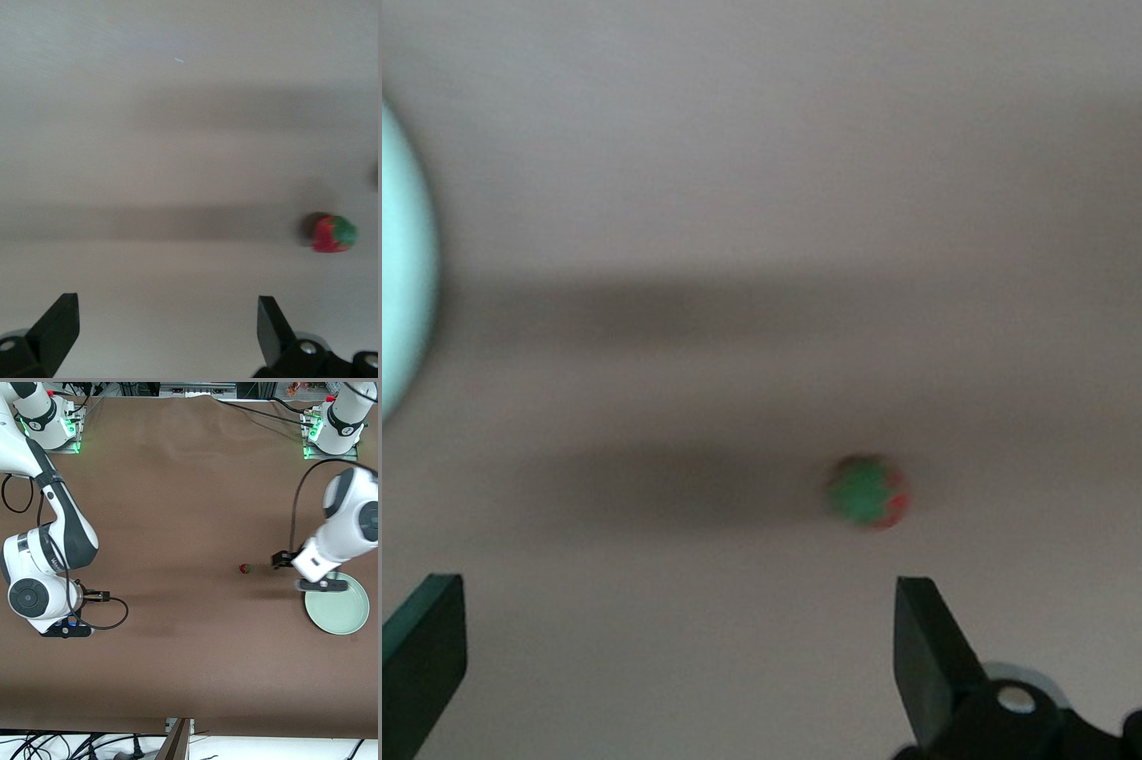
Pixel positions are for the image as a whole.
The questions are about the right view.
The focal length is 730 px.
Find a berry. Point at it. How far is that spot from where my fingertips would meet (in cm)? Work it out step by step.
Where the fingertips would meet: at (682, 592), depth ≈ 16.4 cm
Berry: at (870, 492), depth ≈ 30.9 cm
Ahead = object depth − fingertip depth = 30.9 − 16.4 = 14.5 cm
Right of the fingertips ≈ 7.1 cm
Down from the fingertips ≈ 1.2 cm
Distance = √(ahead² + right² + down²) = √(14.5² + 7.1² + 1.2²) = 16.2 cm
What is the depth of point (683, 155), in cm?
28.8
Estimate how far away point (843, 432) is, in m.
0.32
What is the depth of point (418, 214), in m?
0.26
